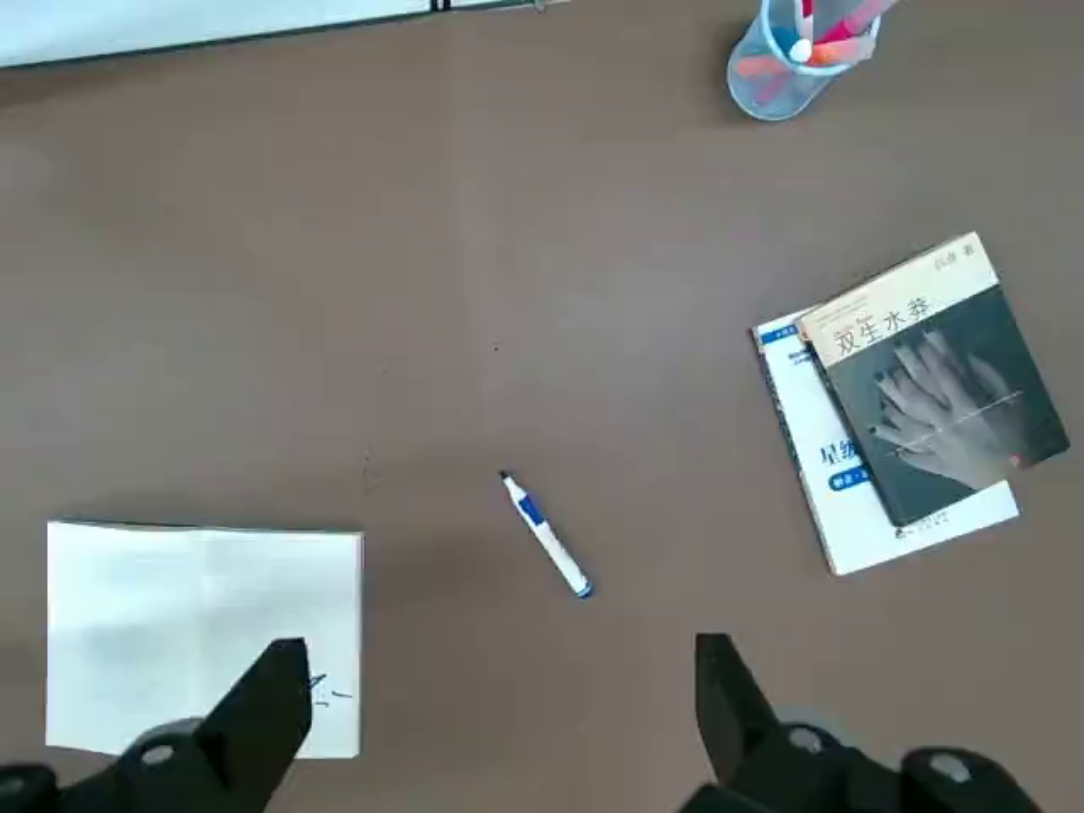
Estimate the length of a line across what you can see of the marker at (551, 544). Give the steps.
True span ≈ 13.8 cm
Edges: (501, 471), (588, 597)
Span in the image = √((588 − 501)² + (597 − 471)²) = 153 px
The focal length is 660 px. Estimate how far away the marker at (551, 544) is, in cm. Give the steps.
Depth = focal length × true span ÷ span in the image = 660 × 13.8 ÷ 153 = 59.5 cm
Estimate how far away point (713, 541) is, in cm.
60.1
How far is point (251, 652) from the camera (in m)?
0.596
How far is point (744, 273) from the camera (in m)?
0.592
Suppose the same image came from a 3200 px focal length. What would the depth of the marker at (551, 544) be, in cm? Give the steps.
Depth = focal length × true span ÷ span in the image = 3200 × 13.8 ÷ 153 = 288.6 cm
